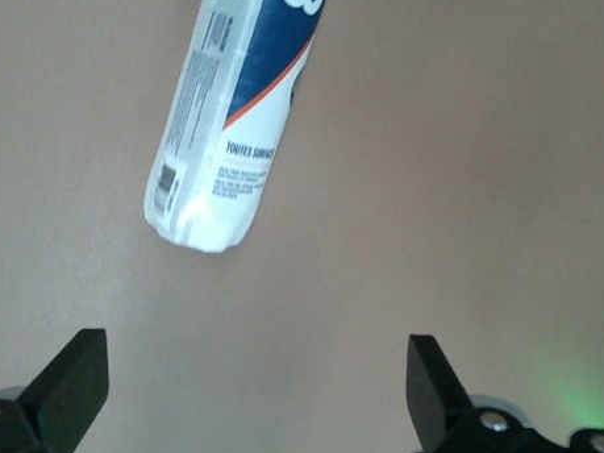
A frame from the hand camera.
Q: Homework: in the wrist camera image, how far above or below the gripper axis is the can?
A: up 10.4 centimetres
Q: What's the forward offset of the can from the fingertips along the tool axis?
A: 14.3 centimetres
